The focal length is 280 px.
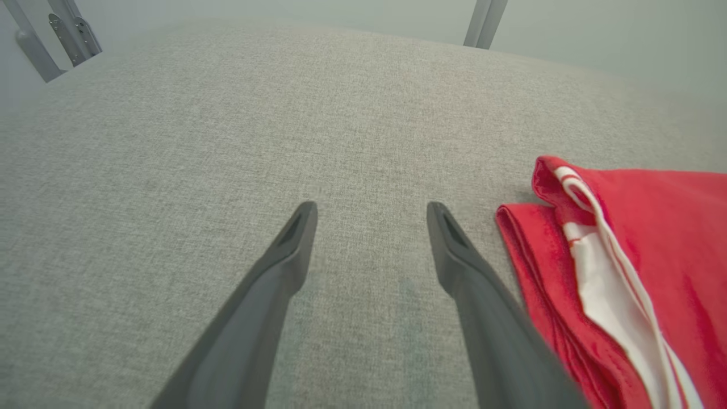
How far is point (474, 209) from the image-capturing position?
6.49 inches

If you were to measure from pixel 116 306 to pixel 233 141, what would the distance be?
112mm

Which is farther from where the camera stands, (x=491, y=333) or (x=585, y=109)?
(x=585, y=109)

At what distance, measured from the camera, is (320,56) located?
0.929 feet

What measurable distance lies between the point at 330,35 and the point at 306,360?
0.34 m

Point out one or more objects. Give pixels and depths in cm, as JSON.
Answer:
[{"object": "garment", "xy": [654, 238], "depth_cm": 13.4}]

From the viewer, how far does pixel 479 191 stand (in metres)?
0.17

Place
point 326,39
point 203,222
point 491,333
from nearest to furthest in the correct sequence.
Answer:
point 491,333
point 203,222
point 326,39

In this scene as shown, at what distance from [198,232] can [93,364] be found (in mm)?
67

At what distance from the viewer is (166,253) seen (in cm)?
13.2

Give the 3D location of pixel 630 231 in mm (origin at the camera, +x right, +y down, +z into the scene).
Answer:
(133, 20, 136)

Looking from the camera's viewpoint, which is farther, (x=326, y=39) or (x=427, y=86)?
(x=326, y=39)

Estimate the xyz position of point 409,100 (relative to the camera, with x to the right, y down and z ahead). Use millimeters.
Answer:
(37, -79, 236)

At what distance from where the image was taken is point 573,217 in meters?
0.14

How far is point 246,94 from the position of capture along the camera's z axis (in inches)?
8.76

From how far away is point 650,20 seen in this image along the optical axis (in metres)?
0.60

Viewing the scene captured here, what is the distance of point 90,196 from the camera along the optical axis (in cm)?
14.8

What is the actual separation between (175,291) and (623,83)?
1.591ft
